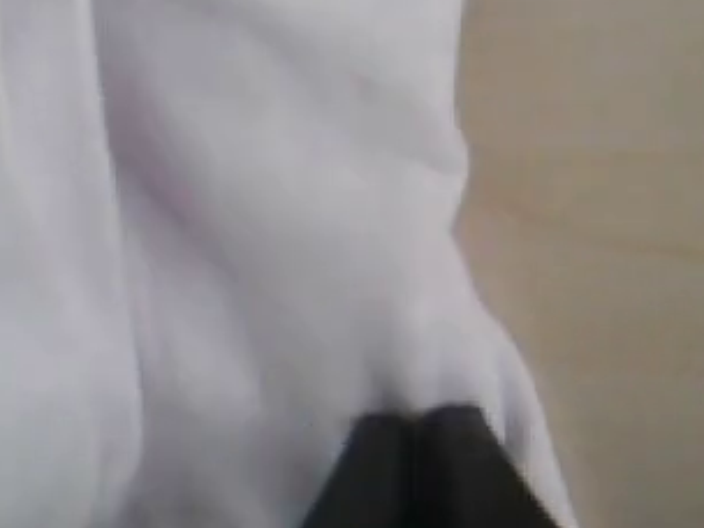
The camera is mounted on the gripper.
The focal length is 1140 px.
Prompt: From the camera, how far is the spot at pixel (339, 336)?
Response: 12.3 cm.

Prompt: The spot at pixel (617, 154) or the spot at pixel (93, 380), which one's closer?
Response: The spot at pixel (617, 154).

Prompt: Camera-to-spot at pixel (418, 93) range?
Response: 11.9 cm.

